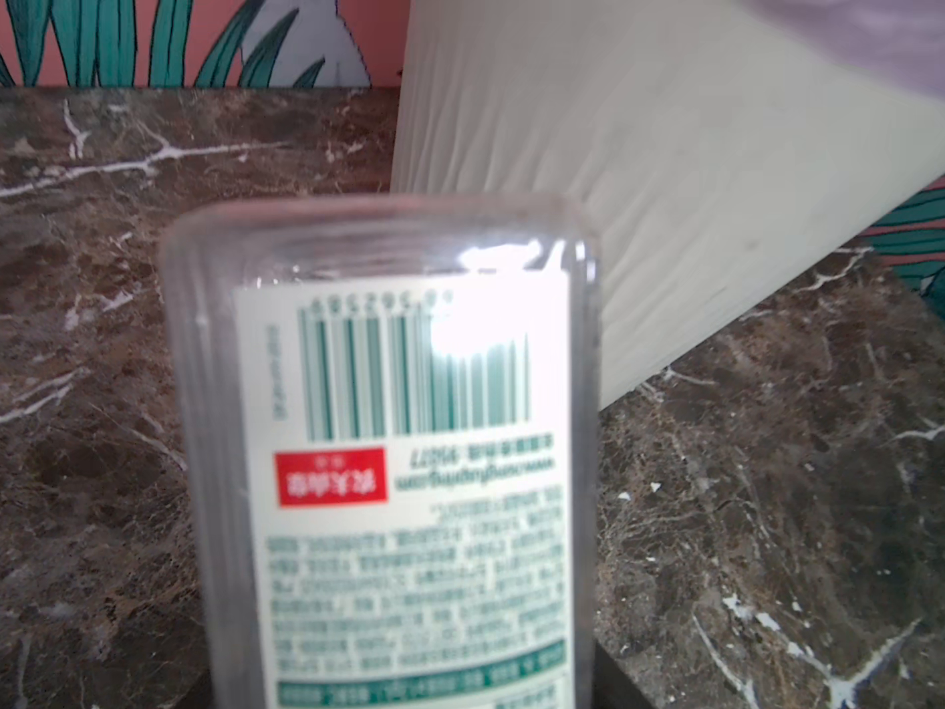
**Question:** How long is the red-white label seen at column 321, row 477 at its longest point? Answer in a sentence.
**Answer:** I make the red-white label seen at column 321, row 477 about 1.2 centimetres.

**Question:** i need the depth for the red-white label seen at column 321, row 477
Answer in a sentence.
**Answer:** That's 5.1 centimetres.

